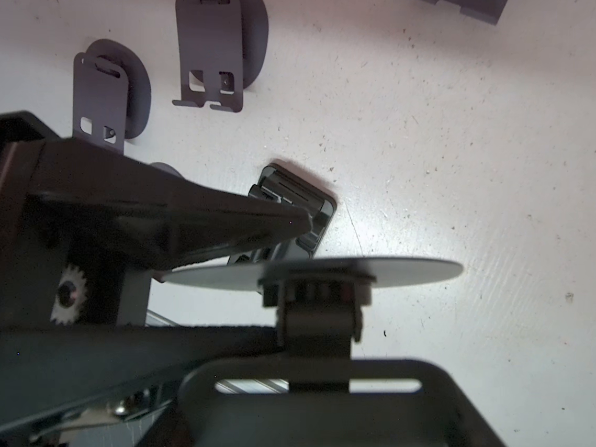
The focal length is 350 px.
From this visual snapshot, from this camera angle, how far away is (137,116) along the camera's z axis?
34.6 cm

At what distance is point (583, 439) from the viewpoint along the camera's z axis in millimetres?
287

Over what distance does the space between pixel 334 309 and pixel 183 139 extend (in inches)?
11.37

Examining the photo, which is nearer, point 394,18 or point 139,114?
point 394,18

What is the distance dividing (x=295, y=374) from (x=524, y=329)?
26.9 cm

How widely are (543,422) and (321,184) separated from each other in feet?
0.866

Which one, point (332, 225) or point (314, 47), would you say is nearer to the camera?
point (314, 47)

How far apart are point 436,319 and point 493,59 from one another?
19.7 centimetres

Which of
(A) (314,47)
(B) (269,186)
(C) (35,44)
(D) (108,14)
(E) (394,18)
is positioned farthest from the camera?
(C) (35,44)

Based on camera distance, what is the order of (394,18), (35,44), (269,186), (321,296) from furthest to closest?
(35,44)
(269,186)
(394,18)
(321,296)

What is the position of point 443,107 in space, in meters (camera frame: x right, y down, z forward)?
(0.104, -0.078, 0.239)

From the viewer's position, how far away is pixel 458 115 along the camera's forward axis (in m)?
0.238

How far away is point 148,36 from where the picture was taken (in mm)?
313

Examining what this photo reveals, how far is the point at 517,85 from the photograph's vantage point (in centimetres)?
21.7

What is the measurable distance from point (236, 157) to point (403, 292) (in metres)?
0.185

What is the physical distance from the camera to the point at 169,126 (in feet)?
1.107

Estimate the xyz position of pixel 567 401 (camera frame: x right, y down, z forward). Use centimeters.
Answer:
(21.8, 13.3, 28.1)

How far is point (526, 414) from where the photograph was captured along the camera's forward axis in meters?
0.299

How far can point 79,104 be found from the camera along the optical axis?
345 millimetres

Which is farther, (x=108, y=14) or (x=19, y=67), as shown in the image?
(x=19, y=67)

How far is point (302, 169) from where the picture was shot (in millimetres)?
299

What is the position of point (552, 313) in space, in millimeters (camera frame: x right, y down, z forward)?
(194, 63, 261)

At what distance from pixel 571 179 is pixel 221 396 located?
25.7 centimetres
